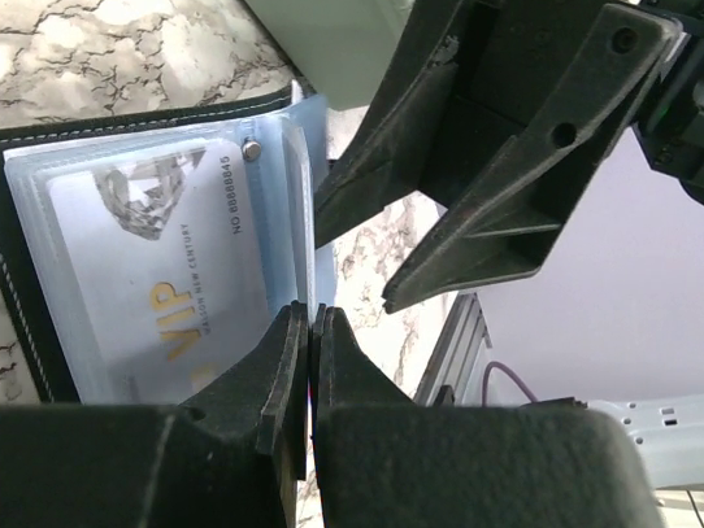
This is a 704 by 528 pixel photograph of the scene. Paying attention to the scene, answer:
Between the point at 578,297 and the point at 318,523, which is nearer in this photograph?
the point at 318,523

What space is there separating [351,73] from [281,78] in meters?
0.054

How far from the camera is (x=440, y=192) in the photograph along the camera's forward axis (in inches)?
9.38

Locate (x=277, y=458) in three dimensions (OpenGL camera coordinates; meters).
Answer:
(-0.010, -0.027, -0.070)

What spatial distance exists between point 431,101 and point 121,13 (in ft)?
0.545

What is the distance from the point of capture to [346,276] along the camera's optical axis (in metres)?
0.418

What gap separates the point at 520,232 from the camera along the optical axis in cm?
19.2

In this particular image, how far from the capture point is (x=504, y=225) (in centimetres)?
19.0

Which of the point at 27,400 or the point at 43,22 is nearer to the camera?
the point at 27,400

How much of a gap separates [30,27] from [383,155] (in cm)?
15.6

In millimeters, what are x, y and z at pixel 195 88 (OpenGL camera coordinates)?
(-91, 102, -290)

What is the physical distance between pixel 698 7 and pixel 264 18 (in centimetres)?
25.8

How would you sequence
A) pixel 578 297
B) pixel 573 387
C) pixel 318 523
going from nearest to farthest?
pixel 318 523 < pixel 578 297 < pixel 573 387

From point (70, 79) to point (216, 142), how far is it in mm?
120

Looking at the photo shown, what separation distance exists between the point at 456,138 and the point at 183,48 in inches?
6.72

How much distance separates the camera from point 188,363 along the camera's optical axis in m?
0.156

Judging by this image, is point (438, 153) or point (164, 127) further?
point (438, 153)

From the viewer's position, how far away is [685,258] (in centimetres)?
63.0

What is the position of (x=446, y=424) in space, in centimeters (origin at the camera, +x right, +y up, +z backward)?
(0.6, -1.1, -3.4)

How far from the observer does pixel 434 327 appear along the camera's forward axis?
59.4cm

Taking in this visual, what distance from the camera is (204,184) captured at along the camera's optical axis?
0.143 m

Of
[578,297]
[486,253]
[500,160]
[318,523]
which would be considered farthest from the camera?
[578,297]

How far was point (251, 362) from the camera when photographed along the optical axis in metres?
0.099
